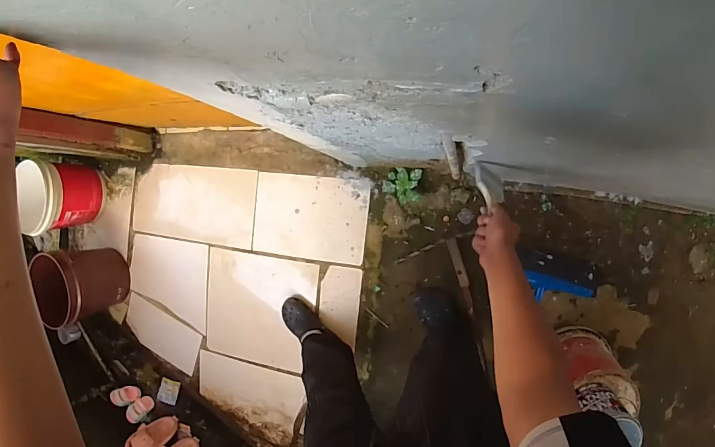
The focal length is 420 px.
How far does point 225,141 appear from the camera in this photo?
1474 mm

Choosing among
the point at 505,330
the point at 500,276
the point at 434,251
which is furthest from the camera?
the point at 434,251

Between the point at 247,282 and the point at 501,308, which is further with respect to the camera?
the point at 247,282

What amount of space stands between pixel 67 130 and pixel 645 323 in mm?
2099

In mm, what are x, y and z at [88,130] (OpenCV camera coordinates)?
(-890, -321, 1144)

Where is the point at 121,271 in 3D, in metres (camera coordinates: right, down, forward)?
(-1.012, 0.201, 1.566)

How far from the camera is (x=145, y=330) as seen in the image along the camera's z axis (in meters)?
1.639

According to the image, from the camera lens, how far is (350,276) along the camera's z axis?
1.405 metres

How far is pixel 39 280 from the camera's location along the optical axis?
119.7 centimetres

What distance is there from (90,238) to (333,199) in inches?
48.09

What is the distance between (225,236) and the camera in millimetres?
1493

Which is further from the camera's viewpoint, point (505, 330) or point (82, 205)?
point (82, 205)

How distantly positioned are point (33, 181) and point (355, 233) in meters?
1.267

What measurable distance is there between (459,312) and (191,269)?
3.382 ft

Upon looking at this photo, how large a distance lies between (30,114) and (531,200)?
5.281 feet

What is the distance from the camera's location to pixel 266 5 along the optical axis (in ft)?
0.675

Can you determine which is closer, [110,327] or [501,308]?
[501,308]

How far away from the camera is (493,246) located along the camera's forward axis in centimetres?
62.3

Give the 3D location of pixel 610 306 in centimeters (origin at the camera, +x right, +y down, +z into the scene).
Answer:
(90.3, 28.0, 124.9)

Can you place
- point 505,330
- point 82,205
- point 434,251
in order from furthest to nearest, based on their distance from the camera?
point 82,205
point 434,251
point 505,330

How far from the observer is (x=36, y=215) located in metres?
1.237

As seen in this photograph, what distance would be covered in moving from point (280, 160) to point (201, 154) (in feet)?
1.128

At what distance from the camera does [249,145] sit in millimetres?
1457
